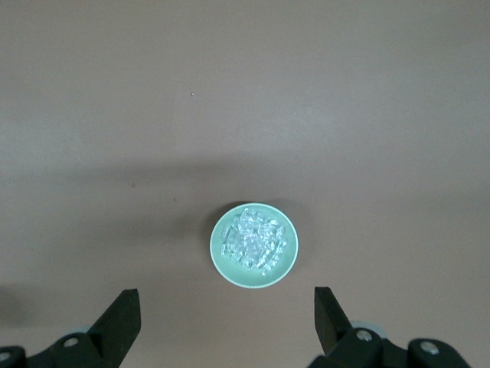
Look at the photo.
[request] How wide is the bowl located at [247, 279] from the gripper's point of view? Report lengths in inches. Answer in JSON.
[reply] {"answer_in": 5.4}
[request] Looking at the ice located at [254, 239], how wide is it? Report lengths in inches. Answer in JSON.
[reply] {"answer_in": 3.9}
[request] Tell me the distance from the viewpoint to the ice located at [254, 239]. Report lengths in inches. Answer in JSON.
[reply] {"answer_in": 18.9}
